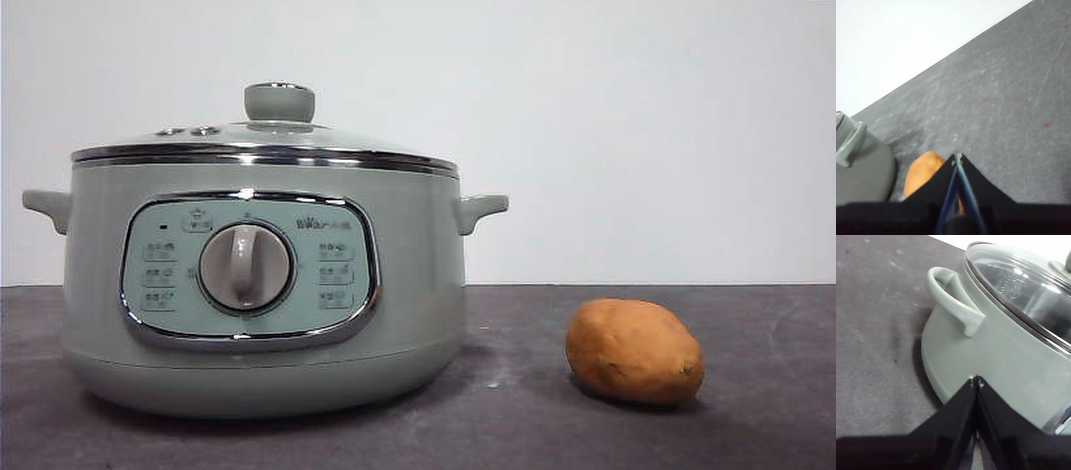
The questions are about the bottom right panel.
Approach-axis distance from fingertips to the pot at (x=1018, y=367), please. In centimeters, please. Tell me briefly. Approximately 6 centimetres.
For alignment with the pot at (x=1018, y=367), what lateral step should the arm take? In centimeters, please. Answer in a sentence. My estimate is 3 centimetres to the right.
